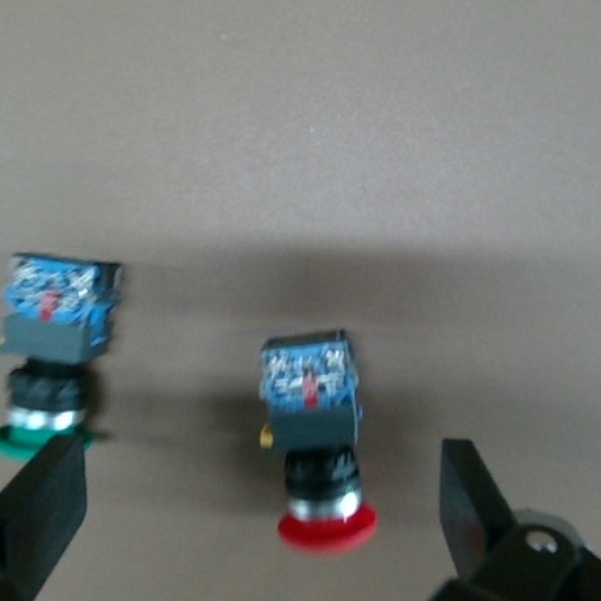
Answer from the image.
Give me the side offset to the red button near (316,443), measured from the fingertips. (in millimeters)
14mm to the right.
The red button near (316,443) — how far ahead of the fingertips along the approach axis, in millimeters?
About 59mm.
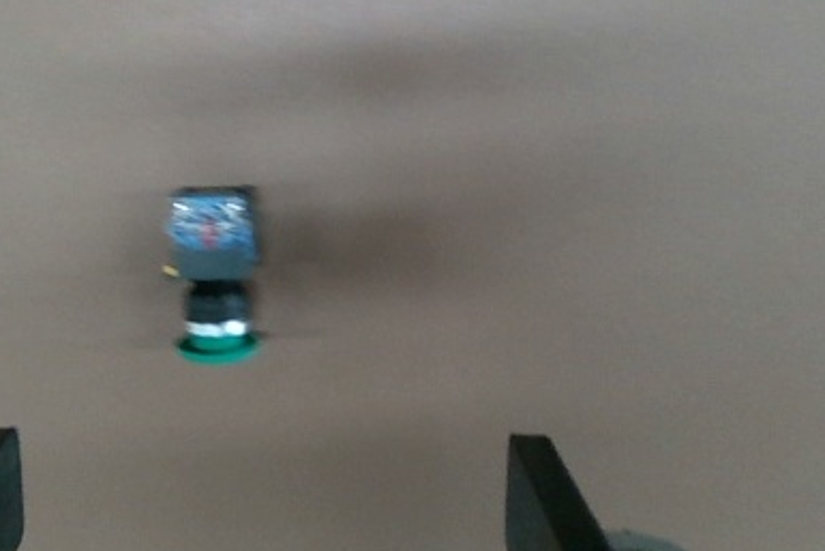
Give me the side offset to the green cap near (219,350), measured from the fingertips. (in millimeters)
36mm to the left.
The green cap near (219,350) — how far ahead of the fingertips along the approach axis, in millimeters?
About 211mm.
